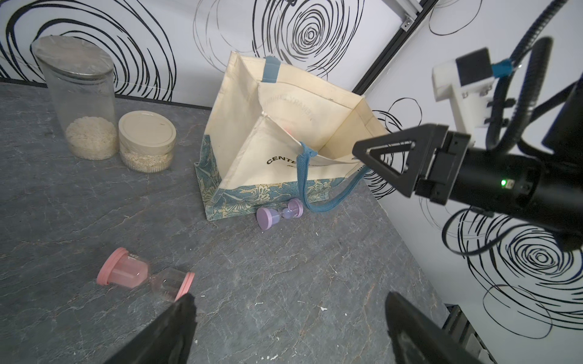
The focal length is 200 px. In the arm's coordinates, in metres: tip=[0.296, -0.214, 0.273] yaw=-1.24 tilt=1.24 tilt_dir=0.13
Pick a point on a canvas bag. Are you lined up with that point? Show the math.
Canvas bag: at (276, 108)
Going straight down, the gripper lands at: (188, 347)
Gap right in the image ~ 0.036 m
Gap up in the image ~ 0.362 m
Image right, in the arm's axes = (cos(yaw), sin(yaw)) = (cos(-1.24), sin(-1.24)) = (0.325, -0.946)
Image up, in the arm's axes = (-sin(yaw), cos(yaw)) = (0.946, 0.325)
Move = gap right * image right + gap up * image up = 0.036 * (0.325, -0.946) + 0.362 * (0.946, 0.325) = (0.354, 0.084) m
Goal = tip + move = (0.296, -0.214) + (0.354, 0.084) = (0.650, -0.130) m
Distance to move = sqrt(0.354**2 + 0.084**2) = 0.364 m
Lined up (within 0.02 m)? 0.364 >= 0.02, so no
